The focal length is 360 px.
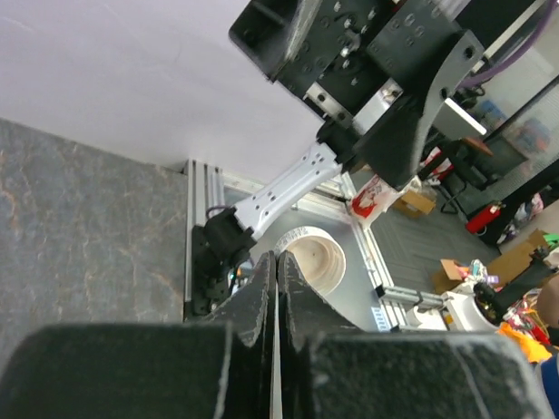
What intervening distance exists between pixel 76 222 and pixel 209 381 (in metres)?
0.664

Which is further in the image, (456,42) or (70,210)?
(70,210)

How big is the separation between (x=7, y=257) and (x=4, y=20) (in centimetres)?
40.0

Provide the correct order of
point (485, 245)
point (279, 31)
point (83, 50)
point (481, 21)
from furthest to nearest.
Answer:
point (485, 245), point (481, 21), point (83, 50), point (279, 31)

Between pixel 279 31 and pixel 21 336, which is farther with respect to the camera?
pixel 21 336

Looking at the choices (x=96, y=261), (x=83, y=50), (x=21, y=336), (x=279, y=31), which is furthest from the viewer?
(x=83, y=50)

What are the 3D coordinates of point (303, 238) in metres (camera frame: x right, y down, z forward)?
(0.010, 0.012, 0.147)

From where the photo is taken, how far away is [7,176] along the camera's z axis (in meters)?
0.591

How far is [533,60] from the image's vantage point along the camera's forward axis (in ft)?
11.985

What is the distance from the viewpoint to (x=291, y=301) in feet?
0.293

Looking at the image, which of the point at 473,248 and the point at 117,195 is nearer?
the point at 117,195

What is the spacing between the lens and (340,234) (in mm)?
1016

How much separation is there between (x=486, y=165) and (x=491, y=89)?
90.5cm

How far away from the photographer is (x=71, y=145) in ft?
2.313

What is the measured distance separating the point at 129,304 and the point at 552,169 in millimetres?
4115

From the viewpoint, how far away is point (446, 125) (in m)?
1.053

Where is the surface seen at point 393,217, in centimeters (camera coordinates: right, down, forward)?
(97.4, 6.6, 303.6)

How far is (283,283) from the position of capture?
0.337 feet

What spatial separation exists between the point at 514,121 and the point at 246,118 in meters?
3.961

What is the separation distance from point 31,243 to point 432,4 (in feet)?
1.967

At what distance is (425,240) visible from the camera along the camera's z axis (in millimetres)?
3060

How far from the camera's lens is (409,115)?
215 mm

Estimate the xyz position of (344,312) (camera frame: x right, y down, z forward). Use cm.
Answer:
(14.7, 23.4, 80.6)
